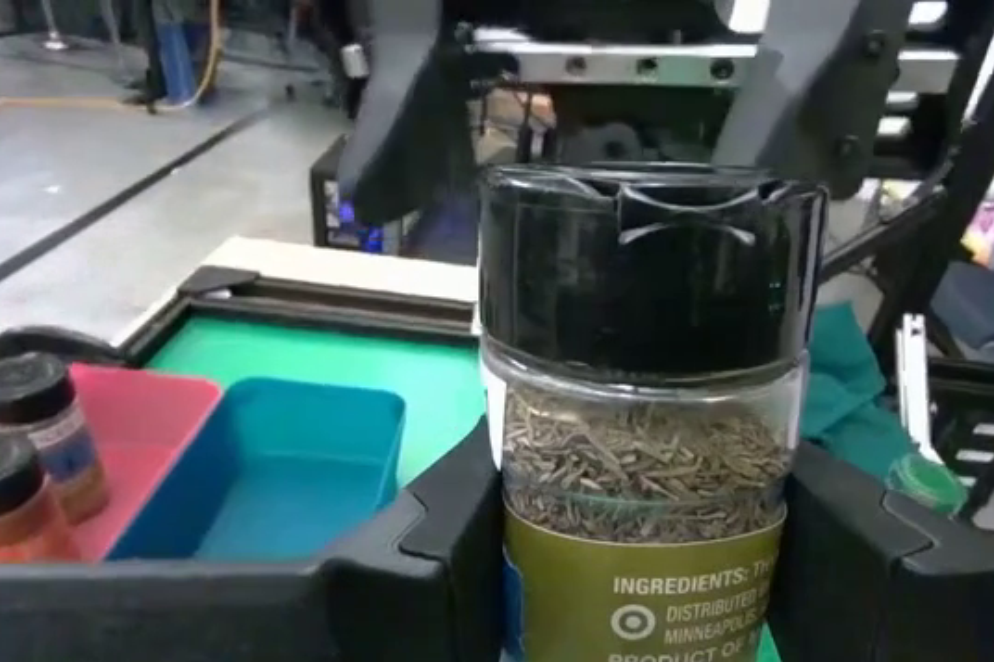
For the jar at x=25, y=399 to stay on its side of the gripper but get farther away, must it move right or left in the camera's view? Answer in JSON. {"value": "left"}
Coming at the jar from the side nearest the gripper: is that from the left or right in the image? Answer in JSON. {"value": "right"}
